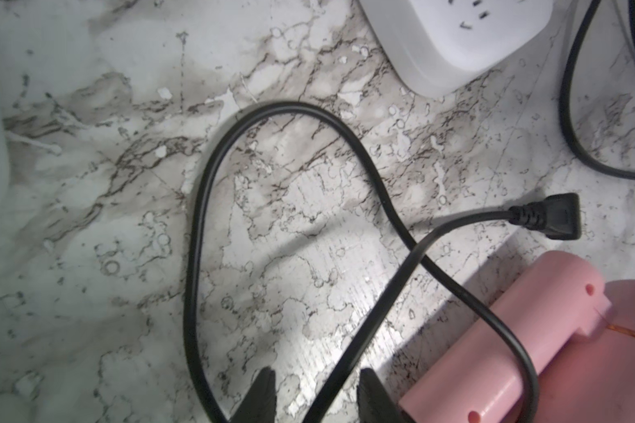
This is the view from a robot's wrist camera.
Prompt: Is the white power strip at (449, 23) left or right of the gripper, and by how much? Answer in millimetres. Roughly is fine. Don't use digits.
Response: right sixty-two millimetres

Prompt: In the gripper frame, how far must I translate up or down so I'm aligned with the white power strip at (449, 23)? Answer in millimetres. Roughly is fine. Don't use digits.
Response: up one hundred eight millimetres

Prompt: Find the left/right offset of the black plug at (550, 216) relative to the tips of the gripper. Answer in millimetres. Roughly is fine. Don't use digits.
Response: right one hundred forty-two millimetres

